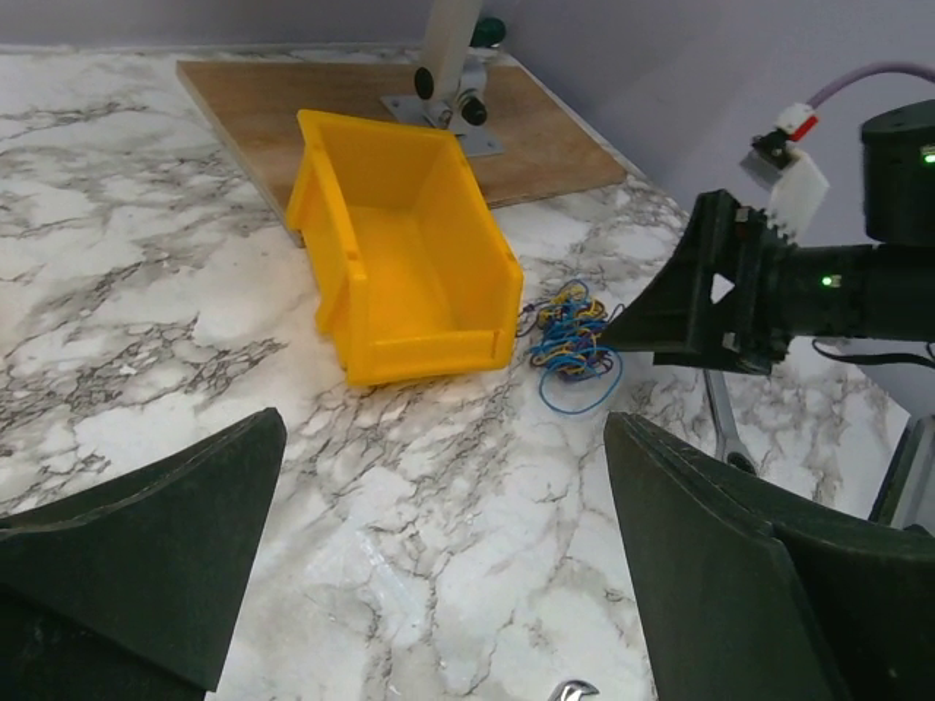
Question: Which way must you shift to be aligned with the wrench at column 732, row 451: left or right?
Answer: right

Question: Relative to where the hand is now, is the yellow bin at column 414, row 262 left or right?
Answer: left

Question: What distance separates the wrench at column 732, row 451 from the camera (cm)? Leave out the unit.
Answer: 46.4

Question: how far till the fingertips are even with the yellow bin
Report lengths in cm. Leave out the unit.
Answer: 26.7

